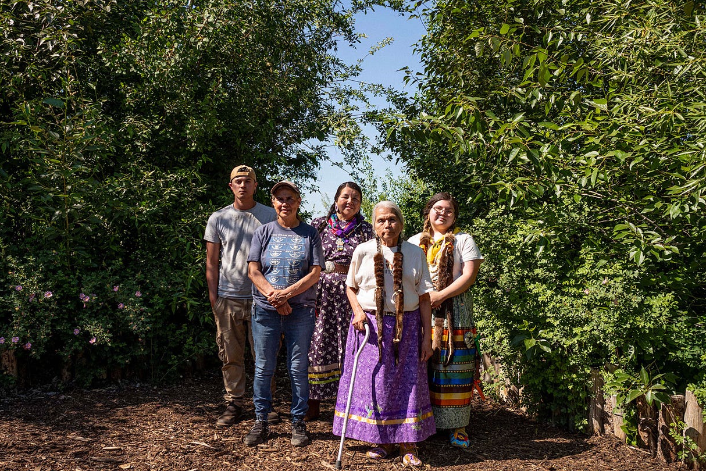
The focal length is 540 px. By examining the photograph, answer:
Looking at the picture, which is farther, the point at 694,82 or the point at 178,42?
the point at 178,42

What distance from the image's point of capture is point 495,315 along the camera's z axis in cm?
448

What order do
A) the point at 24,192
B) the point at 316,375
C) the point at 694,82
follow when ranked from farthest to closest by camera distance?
the point at 24,192
the point at 316,375
the point at 694,82

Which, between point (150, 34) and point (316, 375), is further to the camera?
point (150, 34)

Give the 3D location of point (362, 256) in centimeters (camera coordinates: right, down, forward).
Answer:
(6, 14, 352)

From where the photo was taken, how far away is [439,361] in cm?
382

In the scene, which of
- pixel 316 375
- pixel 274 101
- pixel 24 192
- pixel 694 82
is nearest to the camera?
pixel 694 82

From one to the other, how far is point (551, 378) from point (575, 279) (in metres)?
0.76

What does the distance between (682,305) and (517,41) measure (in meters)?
2.29

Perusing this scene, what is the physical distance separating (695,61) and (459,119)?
50.8 inches

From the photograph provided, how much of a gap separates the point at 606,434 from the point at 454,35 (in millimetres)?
3881

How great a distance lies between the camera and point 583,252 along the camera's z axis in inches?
158

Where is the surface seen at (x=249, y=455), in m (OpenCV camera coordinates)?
(-0.68, 1.44, 3.55)

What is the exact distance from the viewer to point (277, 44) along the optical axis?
585cm

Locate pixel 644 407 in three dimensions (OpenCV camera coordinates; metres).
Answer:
(1.93, 1.14, 3.62)

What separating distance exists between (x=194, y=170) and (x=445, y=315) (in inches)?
124

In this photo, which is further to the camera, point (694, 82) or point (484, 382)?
point (484, 382)

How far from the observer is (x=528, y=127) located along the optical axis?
169 inches

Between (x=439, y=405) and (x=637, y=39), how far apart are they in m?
2.66

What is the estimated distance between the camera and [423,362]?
11.8 ft

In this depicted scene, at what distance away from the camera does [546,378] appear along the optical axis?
4.18 metres

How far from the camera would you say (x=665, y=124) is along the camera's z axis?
2.96 m

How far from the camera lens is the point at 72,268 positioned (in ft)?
16.5
